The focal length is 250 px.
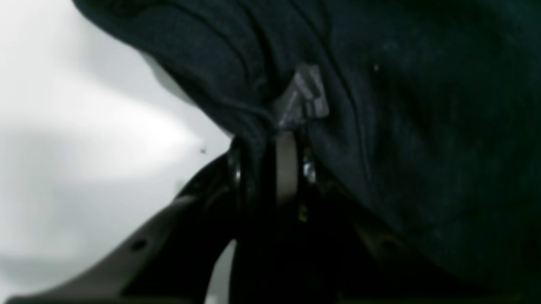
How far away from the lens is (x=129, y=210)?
0.124 m

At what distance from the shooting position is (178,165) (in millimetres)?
122

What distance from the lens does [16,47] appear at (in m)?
0.102

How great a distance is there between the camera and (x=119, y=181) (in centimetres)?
12.1

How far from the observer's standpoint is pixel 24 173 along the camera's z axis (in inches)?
4.64

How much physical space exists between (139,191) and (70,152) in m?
0.037

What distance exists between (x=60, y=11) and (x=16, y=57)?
0.027 m

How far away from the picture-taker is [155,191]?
122 millimetres

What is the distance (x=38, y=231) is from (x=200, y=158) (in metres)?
0.094

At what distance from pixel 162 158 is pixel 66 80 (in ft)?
0.174

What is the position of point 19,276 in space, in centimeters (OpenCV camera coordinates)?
(-14.0, 7.0, 13.6)

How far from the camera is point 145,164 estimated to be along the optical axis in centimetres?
12.1

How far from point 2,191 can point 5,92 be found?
0.051 m

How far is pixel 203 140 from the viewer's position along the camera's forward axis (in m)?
0.120

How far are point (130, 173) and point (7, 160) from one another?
0.058 metres

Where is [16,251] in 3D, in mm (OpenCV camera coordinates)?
(-140, 55, 134)

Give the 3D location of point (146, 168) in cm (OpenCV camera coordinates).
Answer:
(-6.0, 0.8, 12.1)

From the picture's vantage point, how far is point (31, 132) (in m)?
0.113
